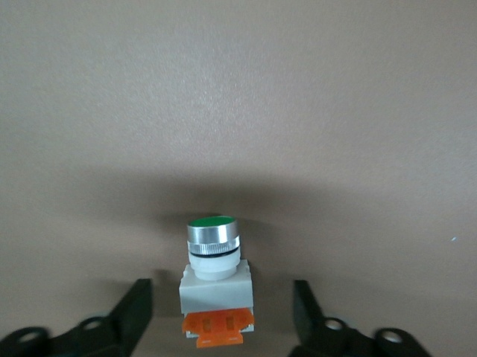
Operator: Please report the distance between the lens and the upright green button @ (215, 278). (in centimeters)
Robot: around 14.5 cm
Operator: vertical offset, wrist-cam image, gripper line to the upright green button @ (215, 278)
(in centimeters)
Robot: 1.5 cm up
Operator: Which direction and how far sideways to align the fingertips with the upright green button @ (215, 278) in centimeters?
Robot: 0.3 cm left
